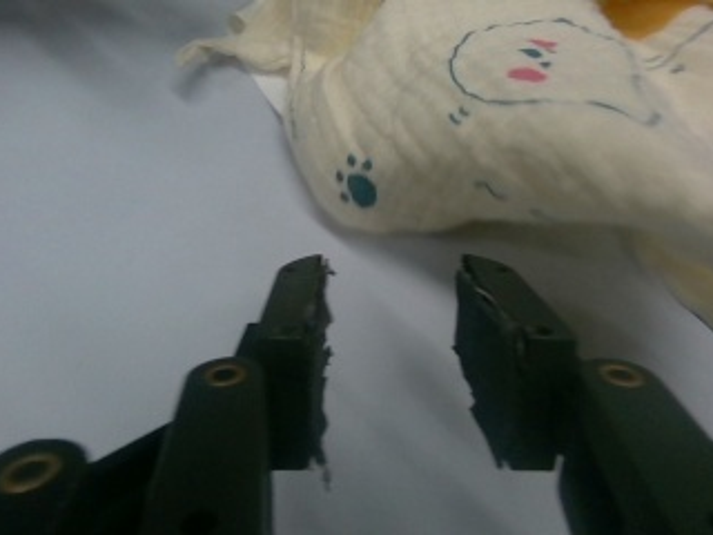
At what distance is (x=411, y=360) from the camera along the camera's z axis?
141 mm

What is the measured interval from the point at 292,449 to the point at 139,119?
157 mm

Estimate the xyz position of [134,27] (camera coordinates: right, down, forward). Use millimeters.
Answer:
(-95, -103, 206)

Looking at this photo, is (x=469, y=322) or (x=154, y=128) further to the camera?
(x=154, y=128)

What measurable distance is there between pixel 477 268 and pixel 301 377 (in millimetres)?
42

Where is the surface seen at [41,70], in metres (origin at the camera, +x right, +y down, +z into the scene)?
(-0.132, -0.083, 0.199)

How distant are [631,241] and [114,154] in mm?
180

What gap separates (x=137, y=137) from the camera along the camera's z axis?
0.180m

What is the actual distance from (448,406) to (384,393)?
0.060 ft

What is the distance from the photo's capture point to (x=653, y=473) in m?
0.050

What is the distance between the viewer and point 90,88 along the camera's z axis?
193 millimetres

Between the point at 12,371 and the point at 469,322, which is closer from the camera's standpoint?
the point at 469,322

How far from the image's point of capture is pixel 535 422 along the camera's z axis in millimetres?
70

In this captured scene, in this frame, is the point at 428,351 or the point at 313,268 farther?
the point at 428,351

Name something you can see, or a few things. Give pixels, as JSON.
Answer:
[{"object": "cloth", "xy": [549, 134]}]

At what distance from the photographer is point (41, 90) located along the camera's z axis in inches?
7.65

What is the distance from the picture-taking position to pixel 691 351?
0.138 metres

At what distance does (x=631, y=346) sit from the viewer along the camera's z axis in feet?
0.460
